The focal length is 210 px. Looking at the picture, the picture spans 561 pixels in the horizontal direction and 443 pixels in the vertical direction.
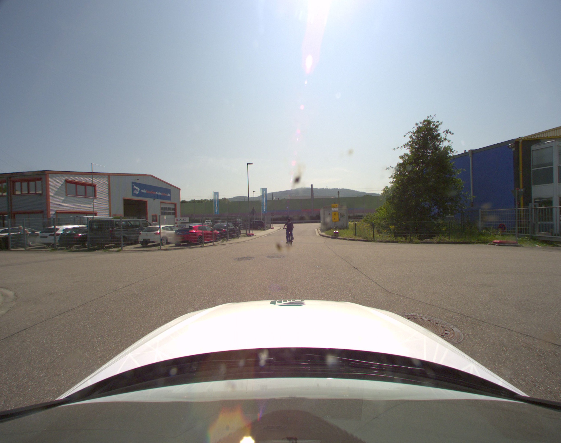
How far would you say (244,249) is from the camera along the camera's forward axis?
1083cm

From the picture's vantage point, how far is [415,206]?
62.3 ft

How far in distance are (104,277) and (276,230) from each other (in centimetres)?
2593

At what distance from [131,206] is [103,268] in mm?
42270

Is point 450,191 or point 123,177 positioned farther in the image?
point 123,177

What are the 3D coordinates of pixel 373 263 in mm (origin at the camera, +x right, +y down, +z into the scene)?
(3050, 1453, 7158)

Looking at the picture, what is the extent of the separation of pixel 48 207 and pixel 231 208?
4421 cm

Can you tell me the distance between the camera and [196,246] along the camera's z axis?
538 inches

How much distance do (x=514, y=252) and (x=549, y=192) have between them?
933 cm

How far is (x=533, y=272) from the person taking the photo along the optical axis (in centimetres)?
576

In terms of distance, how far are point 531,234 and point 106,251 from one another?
2518cm

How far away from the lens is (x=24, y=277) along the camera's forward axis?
6.52m

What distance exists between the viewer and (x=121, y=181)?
28.3 meters

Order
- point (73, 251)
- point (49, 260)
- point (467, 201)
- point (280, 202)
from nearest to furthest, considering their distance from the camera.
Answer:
point (49, 260) → point (73, 251) → point (467, 201) → point (280, 202)

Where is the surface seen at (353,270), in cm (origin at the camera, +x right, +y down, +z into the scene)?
(210, 148, 633)

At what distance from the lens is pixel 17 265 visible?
8.78 meters

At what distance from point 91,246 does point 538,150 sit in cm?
2978

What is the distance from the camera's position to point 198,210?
6592 cm

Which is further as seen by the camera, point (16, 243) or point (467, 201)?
point (467, 201)

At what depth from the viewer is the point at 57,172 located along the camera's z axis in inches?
842

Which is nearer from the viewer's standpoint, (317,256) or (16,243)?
(317,256)

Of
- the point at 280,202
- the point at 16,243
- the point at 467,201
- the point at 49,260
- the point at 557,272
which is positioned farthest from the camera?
the point at 280,202

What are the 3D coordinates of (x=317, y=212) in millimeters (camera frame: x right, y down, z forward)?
(9515, -2066, 60135)
